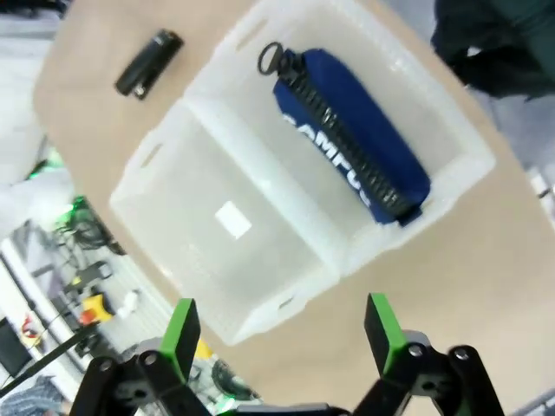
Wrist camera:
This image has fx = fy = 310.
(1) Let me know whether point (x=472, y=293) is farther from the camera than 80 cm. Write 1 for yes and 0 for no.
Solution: 0
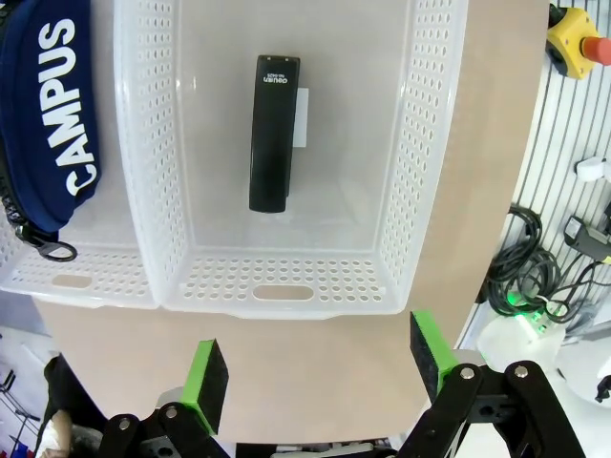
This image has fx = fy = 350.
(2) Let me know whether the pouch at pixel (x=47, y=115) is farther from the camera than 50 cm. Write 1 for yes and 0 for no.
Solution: 0
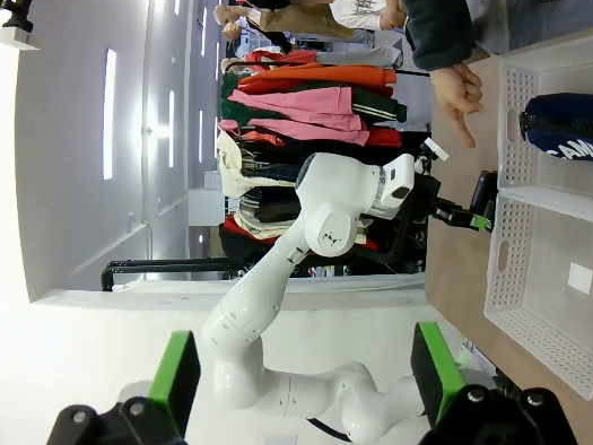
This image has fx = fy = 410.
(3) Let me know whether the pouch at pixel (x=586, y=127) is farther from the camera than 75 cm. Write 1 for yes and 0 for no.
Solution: 0
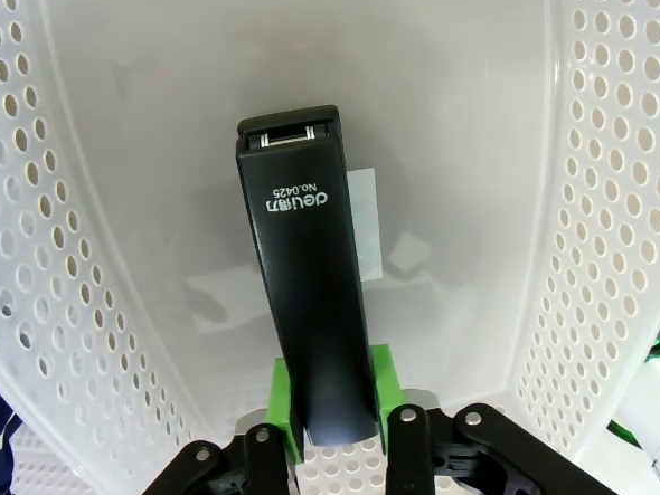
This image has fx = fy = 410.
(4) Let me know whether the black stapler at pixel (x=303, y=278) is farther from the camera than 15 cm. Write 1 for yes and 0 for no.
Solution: 0
